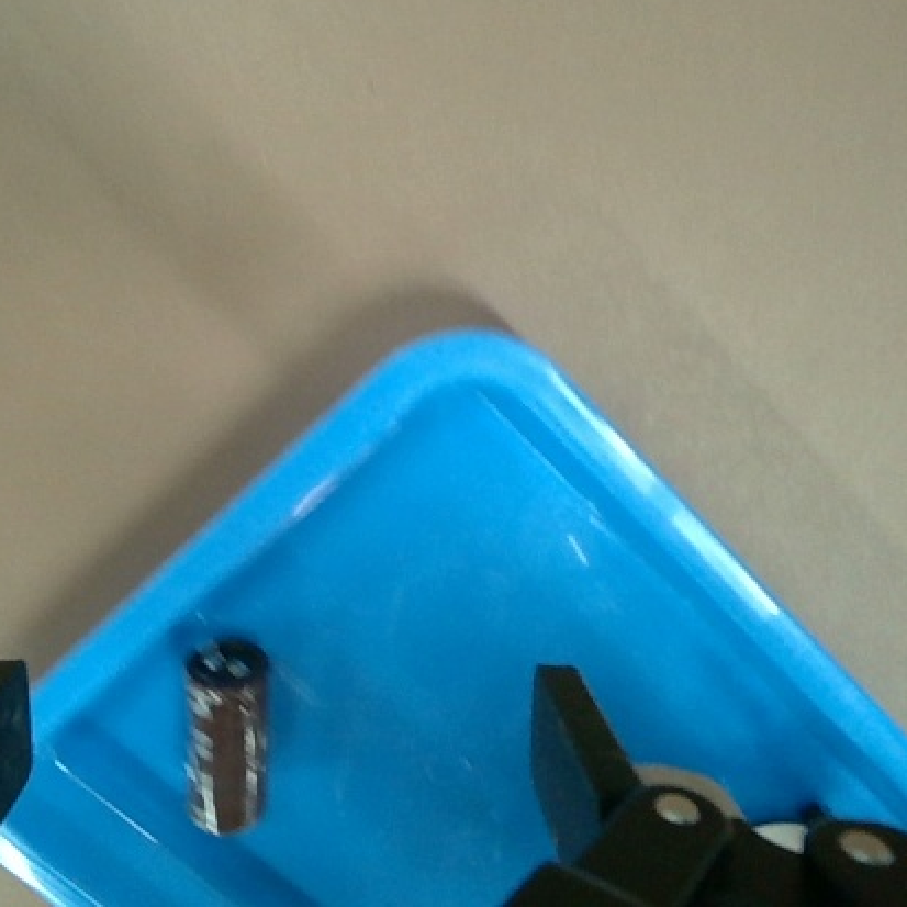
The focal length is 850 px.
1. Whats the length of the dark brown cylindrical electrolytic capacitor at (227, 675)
roughly 71 mm
